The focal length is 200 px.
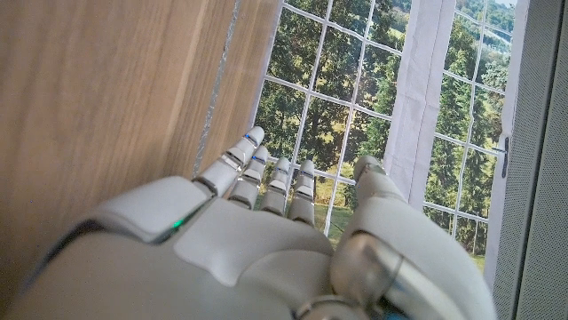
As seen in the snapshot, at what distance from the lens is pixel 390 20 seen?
60.6 centimetres

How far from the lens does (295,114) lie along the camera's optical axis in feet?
1.800

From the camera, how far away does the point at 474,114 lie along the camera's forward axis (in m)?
0.624

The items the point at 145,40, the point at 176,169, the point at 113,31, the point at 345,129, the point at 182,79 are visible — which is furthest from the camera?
the point at 345,129

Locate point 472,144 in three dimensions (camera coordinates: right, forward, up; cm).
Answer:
(57.7, 61.6, 6.5)

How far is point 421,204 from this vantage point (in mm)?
581

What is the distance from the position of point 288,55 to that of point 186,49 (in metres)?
0.420

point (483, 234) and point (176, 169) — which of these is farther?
point (483, 234)

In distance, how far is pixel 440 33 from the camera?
24.70 inches

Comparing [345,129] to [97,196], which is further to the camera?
[345,129]

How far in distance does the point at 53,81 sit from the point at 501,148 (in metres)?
0.956

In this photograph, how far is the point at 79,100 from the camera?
0.103 metres

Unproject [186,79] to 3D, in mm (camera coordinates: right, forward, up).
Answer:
(-101, 198, 81)

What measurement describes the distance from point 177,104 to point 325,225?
45.6cm

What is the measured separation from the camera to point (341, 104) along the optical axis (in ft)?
1.857

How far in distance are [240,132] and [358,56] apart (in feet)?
1.351

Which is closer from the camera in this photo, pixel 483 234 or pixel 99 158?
pixel 99 158

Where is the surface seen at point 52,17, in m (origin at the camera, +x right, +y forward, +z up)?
(-0.101, 0.085, 0.059)

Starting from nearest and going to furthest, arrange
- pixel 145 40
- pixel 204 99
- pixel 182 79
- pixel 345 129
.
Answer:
pixel 145 40 < pixel 182 79 < pixel 204 99 < pixel 345 129

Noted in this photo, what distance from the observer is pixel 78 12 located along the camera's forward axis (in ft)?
0.308

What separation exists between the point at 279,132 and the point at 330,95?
0.590 feet

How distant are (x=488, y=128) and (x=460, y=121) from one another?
103mm

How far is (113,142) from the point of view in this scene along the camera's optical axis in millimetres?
130
